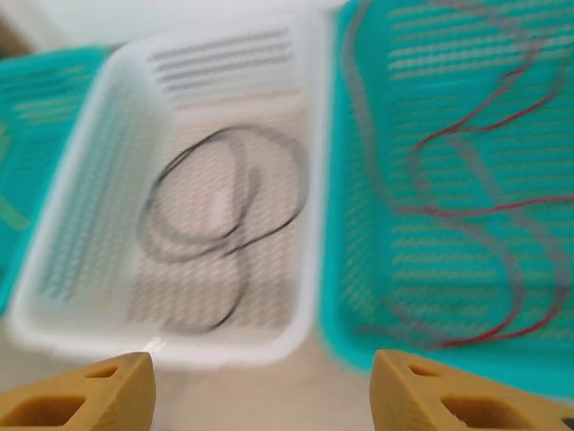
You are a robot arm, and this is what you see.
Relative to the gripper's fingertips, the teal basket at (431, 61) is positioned 0.175 m right, 0.028 m up and 0.394 m forward.
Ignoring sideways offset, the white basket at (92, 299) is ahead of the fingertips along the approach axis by 0.262 m.
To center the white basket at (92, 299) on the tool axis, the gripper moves 0.171 m left and 0.183 m down.
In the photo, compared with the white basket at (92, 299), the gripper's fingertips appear lower.
